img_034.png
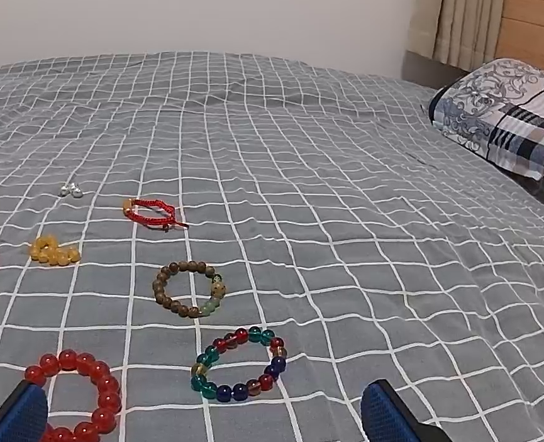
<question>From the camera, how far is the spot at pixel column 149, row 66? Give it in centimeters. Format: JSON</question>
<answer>{"estimate_cm": 104}</answer>
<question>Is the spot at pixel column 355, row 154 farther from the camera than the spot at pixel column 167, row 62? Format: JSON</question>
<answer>{"estimate": false}</answer>
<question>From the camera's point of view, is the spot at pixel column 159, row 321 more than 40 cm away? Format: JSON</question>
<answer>{"estimate": false}</answer>
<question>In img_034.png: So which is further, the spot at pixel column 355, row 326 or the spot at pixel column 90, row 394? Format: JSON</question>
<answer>{"estimate": "spot at pixel column 355, row 326"}</answer>
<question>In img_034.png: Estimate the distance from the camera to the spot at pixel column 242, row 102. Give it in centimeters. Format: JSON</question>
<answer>{"estimate_cm": 94}</answer>
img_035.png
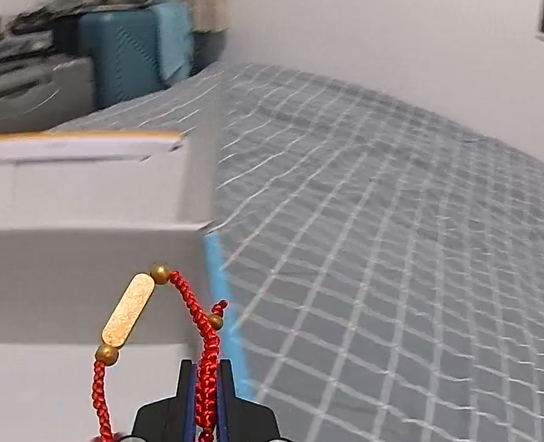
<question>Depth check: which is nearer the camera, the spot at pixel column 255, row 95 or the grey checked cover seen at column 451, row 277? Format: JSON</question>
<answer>{"estimate": "grey checked cover seen at column 451, row 277"}</answer>
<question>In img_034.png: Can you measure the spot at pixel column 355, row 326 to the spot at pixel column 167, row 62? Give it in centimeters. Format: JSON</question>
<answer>{"estimate_cm": 102}</answer>
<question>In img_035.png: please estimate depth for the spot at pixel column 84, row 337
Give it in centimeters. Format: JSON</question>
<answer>{"estimate_cm": 28}</answer>
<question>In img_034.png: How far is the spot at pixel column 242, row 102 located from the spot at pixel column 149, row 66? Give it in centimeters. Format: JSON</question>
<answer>{"estimate_cm": 34}</answer>
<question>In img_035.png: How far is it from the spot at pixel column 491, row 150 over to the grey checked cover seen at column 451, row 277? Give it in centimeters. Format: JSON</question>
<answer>{"estimate_cm": 62}</answer>
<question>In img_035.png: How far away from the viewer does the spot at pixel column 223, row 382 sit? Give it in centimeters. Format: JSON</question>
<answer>{"estimate_cm": 10}</answer>
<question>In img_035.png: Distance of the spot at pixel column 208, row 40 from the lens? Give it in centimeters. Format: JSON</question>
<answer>{"estimate_cm": 124}</answer>
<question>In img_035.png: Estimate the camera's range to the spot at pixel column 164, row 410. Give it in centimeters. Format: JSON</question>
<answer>{"estimate_cm": 9}</answer>
